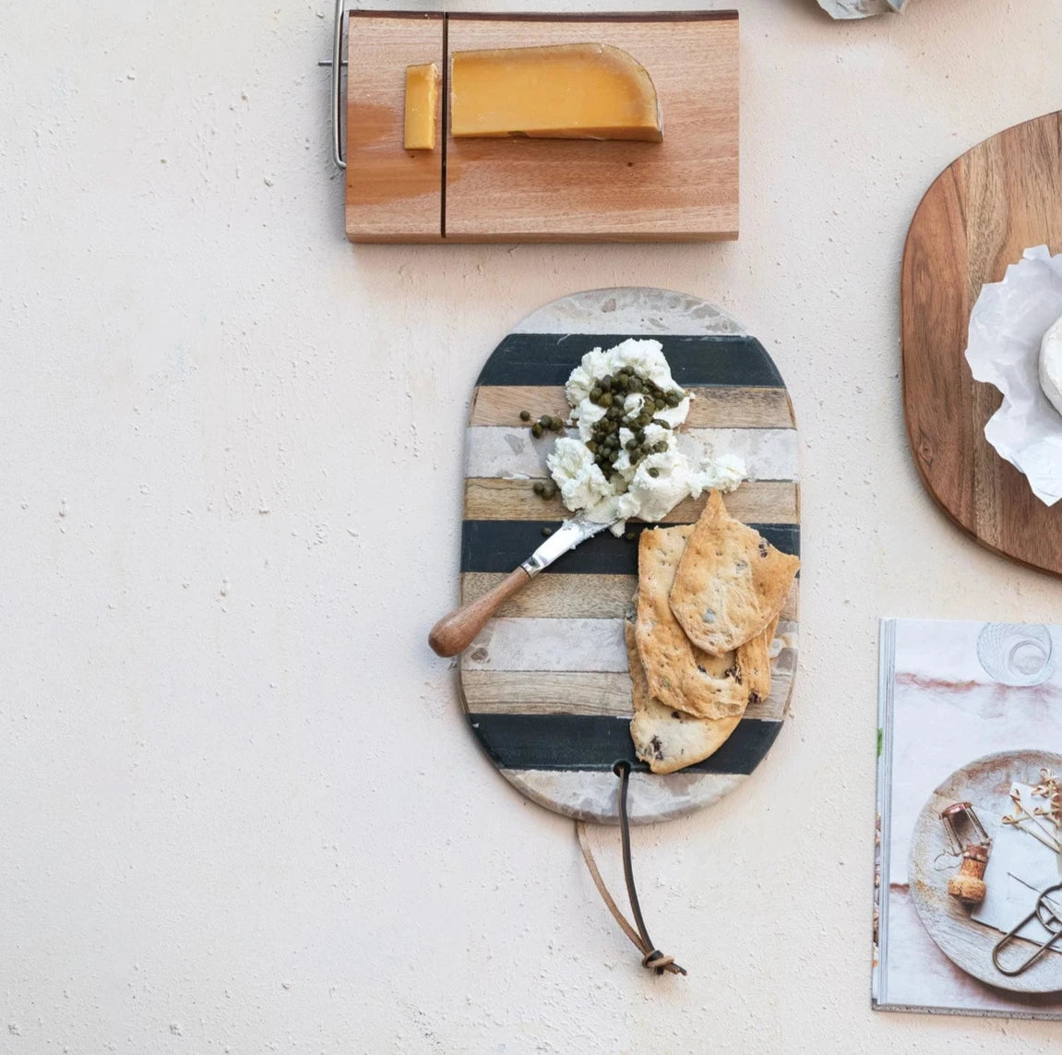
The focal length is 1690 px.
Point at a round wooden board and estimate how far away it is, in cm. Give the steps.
Position in the image: (588, 590)
Edges: (570, 815), (647, 293)
Size in the image = √((647 − 570)² + (815 − 293)²) = 528 px
Actual size ≈ 31.8 cm
Depth = focal length × actual size / size in the image = 1690 × 31.8 / 528 = 101.8 cm
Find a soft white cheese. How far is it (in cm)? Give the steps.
Position in the image: (627, 476)
Edges: (596, 349), (658, 519)
Size in the image = √((658 − 596)² + (519 − 349)²) = 181 px
Actual size ≈ 10.7 cm
Depth = focal length × actual size / size in the image = 1690 × 10.7 / 181 = 99.9 cm
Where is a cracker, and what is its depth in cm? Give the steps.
Position in the image: (675, 649)
Edges: (639, 539), (724, 715)
Size in the image = √((724 − 639)² + (715 − 539)²) = 195 px
Actual size ≈ 11.5 cm
Depth = focal length × actual size / size in the image = 1690 × 11.5 / 195 = 99.7 cm
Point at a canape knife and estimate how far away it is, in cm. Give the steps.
Position in the image: (515, 581)
Edges: (433, 647), (613, 521)
Size in the image = √((613 − 433)² + (647 − 521)²) = 220 px
Actual size ≈ 13.0 cm
Depth = focal length × actual size / size in the image = 1690 × 13.0 / 220 = 99.9 cm
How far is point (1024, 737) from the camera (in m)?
1.014
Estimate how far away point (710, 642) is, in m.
0.986
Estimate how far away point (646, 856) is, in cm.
102.4
